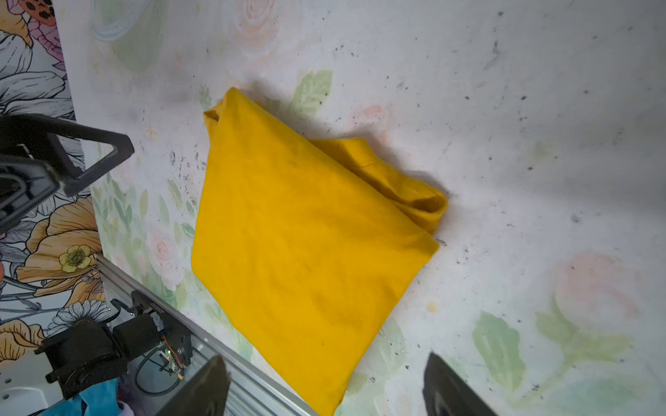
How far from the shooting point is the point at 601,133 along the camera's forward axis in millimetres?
133

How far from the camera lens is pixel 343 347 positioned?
0.640 ft

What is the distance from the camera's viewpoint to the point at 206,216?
0.848 feet

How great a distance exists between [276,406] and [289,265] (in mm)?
227

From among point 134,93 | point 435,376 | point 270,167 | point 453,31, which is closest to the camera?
point 435,376

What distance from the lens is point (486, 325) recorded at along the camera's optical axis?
173 mm

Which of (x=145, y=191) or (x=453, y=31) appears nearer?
(x=453, y=31)

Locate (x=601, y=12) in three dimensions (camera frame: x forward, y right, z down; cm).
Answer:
(12.8, 12.4, -8.4)

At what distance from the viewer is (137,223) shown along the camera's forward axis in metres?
0.44

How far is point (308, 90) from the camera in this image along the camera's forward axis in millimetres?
218

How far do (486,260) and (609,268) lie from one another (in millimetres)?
55

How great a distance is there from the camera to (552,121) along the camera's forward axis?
0.465 ft

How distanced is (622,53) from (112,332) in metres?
0.64

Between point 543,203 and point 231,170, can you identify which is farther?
point 231,170

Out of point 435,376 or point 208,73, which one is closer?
point 435,376

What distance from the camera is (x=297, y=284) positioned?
209 mm

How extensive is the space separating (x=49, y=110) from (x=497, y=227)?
80.0cm

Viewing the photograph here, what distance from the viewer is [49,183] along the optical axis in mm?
144

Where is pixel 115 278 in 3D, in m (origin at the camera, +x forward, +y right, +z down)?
(0.563, -0.505, 0.153)

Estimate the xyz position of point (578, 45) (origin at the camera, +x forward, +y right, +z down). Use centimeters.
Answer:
(13.3, 11.9, -7.4)

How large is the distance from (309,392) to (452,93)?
0.25 meters

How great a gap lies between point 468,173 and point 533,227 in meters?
0.04

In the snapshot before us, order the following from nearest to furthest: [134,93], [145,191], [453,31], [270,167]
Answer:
1. [453,31]
2. [270,167]
3. [134,93]
4. [145,191]
